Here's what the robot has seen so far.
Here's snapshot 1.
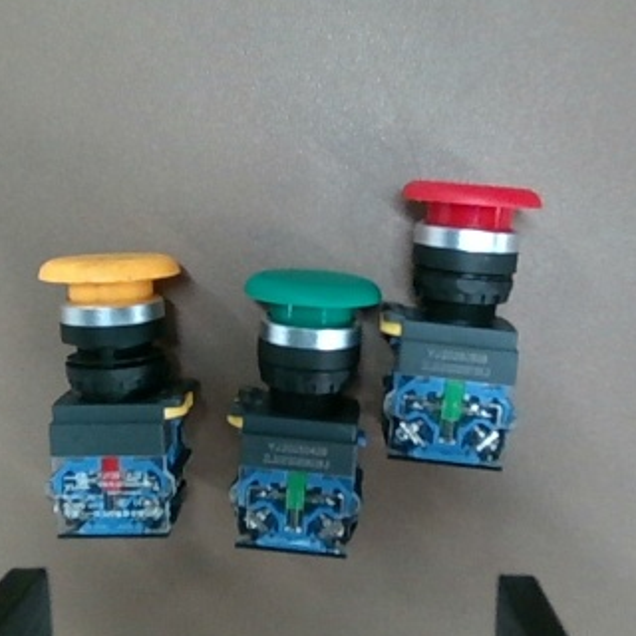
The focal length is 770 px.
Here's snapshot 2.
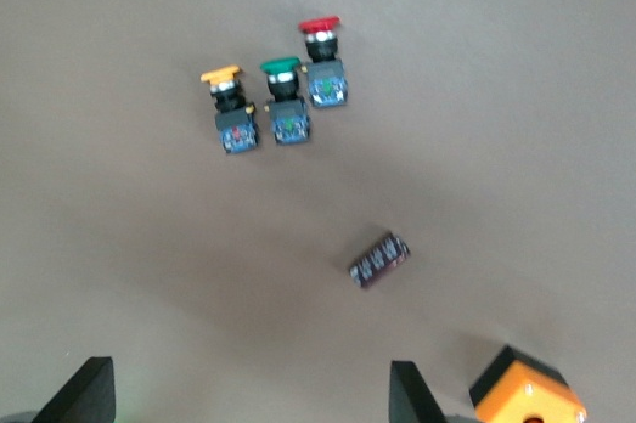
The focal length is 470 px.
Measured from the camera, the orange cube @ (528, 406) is 46.9 centimetres away.
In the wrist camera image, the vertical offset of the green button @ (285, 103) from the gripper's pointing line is 11.8 centimetres up.
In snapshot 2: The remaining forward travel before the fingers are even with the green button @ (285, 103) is 29.5 centimetres.
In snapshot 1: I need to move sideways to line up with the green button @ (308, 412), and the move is 0.5 centimetres to the right.
